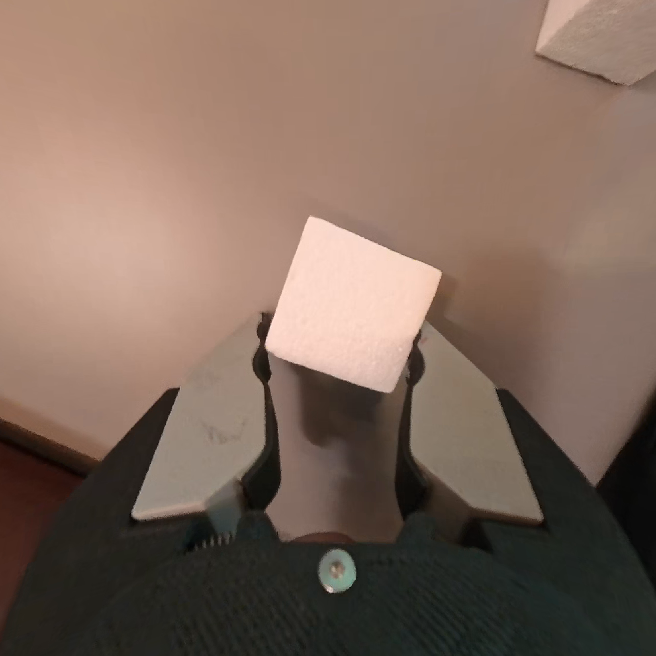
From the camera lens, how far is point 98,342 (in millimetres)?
154

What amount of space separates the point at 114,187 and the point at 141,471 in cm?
12.9

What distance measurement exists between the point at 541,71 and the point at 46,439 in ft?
0.970

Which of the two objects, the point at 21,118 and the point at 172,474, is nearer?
the point at 172,474

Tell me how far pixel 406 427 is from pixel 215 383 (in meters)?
0.055

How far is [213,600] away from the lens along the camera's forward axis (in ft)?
0.147

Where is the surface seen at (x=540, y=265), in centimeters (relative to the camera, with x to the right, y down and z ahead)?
(11.0, -3.1, 16.2)

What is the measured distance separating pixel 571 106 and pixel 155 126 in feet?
0.615

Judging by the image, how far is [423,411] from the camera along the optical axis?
81 mm

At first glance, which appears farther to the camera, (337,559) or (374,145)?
(374,145)

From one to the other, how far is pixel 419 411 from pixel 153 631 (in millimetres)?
65

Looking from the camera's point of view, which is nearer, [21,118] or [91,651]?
[91,651]

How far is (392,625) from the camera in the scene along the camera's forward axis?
4.1 centimetres

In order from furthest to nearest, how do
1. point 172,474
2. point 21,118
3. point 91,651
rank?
point 21,118, point 172,474, point 91,651

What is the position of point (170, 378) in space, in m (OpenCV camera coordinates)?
(-0.076, 0.025, 0.158)

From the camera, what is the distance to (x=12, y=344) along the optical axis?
0.151 metres

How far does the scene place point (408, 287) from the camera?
110mm

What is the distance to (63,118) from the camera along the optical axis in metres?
0.140

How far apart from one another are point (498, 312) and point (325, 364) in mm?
106

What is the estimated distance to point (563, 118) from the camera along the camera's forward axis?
0.153 meters

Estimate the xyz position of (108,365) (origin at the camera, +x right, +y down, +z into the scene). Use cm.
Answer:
(-10.3, 1.8, 15.6)

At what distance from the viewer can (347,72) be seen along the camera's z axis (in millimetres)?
145

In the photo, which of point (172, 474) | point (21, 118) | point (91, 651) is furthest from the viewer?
point (21, 118)
